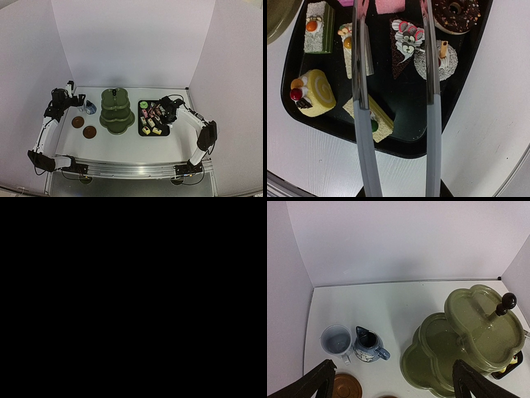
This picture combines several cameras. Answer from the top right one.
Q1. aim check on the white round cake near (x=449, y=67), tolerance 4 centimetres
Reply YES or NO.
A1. NO

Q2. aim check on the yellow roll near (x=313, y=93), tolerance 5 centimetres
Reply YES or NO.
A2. NO

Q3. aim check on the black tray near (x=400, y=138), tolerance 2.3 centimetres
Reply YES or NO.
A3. NO

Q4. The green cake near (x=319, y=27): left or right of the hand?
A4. For the green cake near (x=319, y=27), it's left.

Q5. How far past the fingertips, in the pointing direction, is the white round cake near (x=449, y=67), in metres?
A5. 0.114 metres.

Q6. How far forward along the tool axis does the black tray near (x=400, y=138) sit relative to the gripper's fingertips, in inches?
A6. I'd say 4.8 inches.

